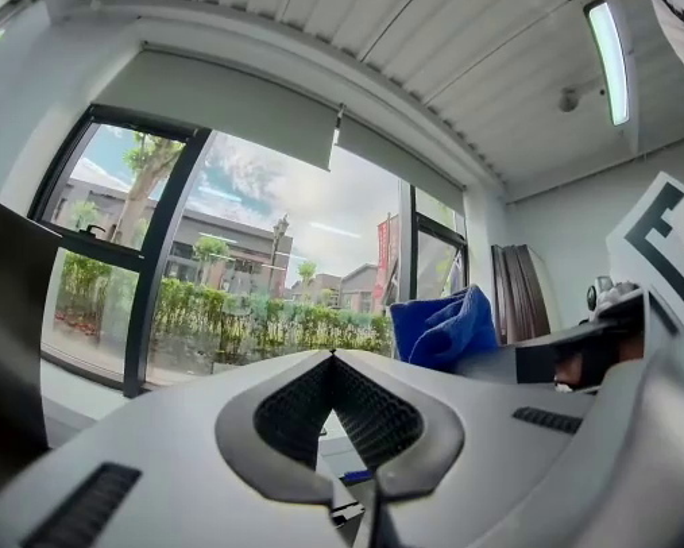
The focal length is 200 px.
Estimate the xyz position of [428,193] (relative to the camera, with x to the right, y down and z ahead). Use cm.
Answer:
(86.6, -78.2, 184.8)

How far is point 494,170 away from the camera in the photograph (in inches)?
88.34

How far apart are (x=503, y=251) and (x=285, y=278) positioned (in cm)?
225.6

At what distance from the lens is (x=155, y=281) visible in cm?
79.2

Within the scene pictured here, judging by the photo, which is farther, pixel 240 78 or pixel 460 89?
pixel 460 89

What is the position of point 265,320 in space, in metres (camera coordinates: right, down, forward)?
(-0.438, 0.274, 1.120)

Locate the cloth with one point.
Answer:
(443,327)

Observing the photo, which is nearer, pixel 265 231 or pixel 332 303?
pixel 265 231

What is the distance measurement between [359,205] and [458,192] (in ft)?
5.009

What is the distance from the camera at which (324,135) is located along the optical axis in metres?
1.296

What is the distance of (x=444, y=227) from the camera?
2.029 meters

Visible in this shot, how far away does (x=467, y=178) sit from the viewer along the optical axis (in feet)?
6.918

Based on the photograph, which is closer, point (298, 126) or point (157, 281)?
point (157, 281)

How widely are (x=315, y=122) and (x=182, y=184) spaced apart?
3.362ft

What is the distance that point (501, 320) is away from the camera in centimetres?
181.0

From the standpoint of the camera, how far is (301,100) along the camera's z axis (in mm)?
1226

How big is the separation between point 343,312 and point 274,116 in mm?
1438

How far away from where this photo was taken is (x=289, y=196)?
1.227 metres
